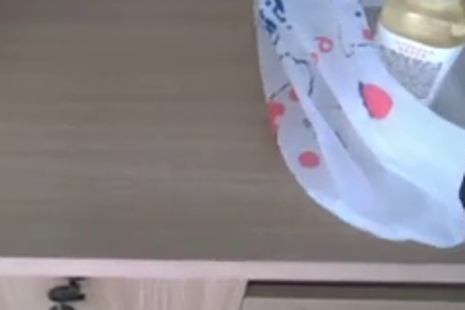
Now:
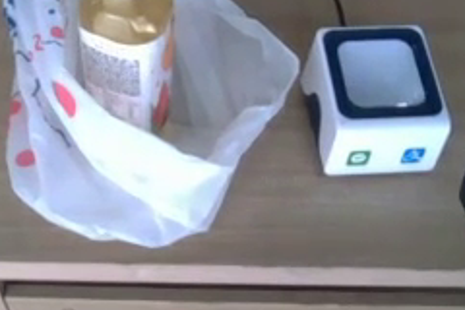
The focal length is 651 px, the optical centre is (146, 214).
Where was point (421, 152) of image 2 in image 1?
out of view
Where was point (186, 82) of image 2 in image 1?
hidden
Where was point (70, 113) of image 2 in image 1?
[378, 114]
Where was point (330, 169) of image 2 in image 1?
out of view
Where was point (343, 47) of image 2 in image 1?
out of view
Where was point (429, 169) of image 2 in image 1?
out of view
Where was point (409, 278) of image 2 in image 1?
out of view
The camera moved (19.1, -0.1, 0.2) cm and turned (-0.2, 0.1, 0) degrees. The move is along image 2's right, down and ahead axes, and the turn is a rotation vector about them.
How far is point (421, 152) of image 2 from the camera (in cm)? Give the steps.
Same point in image 1: out of view, so can't triangulate
Depth by eye ≈ 45.7 cm
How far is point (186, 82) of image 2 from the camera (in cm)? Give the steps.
Same point in image 1: hidden, so can't triangulate
Depth by eye ≈ 52.4 cm
